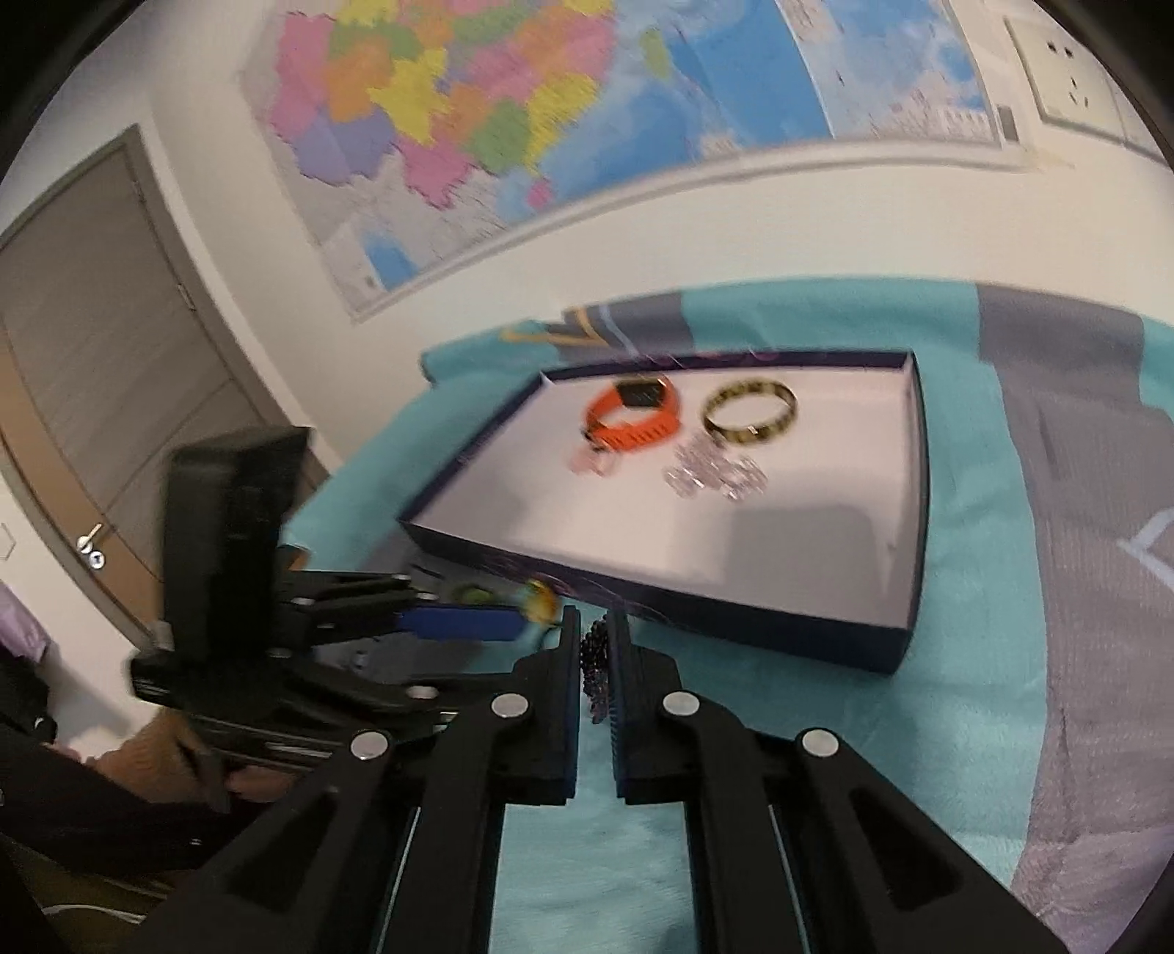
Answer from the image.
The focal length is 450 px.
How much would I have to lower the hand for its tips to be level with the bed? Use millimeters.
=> The tips are 56 millimetres up.
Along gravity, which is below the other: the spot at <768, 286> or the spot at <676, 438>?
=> The spot at <676, 438> is lower.
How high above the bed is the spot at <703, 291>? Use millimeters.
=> It's 40 millimetres up.
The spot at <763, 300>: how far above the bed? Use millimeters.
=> It's 30 millimetres up.
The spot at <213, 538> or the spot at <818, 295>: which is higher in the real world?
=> The spot at <213, 538> is higher.
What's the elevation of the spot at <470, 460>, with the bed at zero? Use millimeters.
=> Its height is 18 millimetres.
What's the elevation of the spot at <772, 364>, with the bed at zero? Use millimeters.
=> Its height is 19 millimetres.
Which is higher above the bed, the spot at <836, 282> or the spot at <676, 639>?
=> It's the spot at <836, 282>.
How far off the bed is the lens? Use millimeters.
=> The camera is at 161 millimetres.
